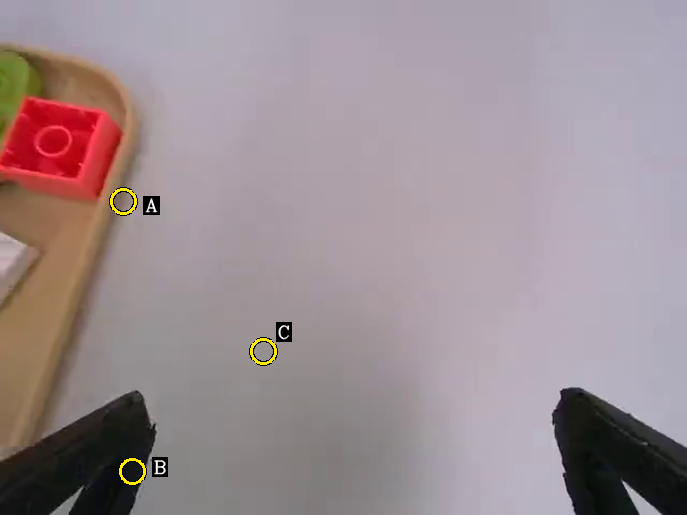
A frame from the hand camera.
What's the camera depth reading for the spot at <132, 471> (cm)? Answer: About 8.7 cm
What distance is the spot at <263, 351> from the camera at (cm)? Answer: About 16.9 cm
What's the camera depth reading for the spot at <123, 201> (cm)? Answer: About 17.9 cm
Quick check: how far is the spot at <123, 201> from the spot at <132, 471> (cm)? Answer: About 12.8 cm
